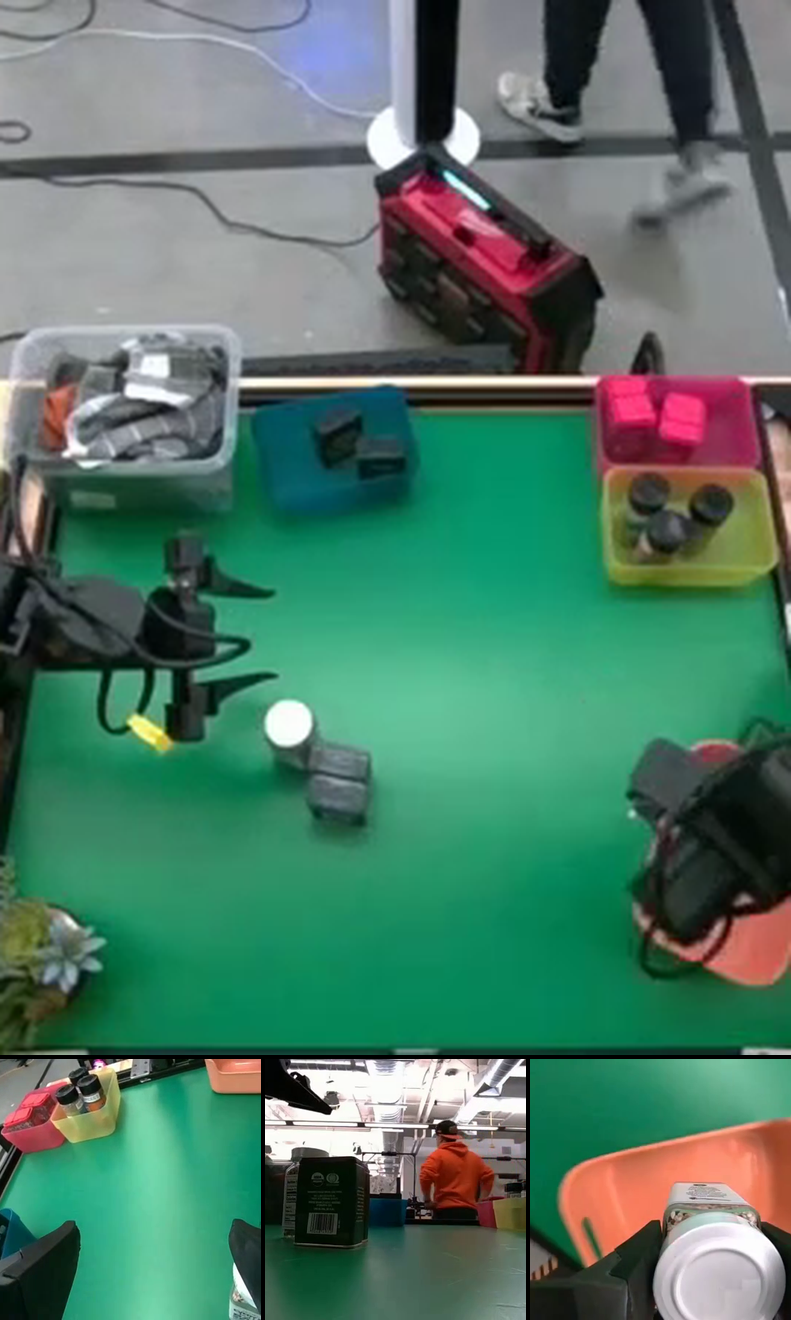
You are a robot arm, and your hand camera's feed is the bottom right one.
Input: Measure how far the salmon tray at (700, 1167) and the white-capped jar at (718, 1269) are from each other.
[A] 18.3 centimetres [B] 40.1 centimetres
Output: A
Input: What is the distance between the camera and the spot at pixel (729, 1231)?
[A] 4.5 centimetres [B] 11.5 centimetres [C] 7.2 centimetres [D] 2.8 centimetres
Output: C
Input: how much further is the salmon tray at (700, 1167) than the white-capped jar at (718, 1269) from the cam
[A] 38.0 centimetres [B] 17.5 centimetres
Output: B
Input: camera to the spot at pixel (638, 1297) distance pls
[A] 7.2 centimetres [B] 3.6 centimetres
Output: A
Input: Camera-wise, the spot at pixel (694, 1204) or the spot at pixel (636, 1099), which is closer?
[A] the spot at pixel (694, 1204) [B] the spot at pixel (636, 1099)
Output: A
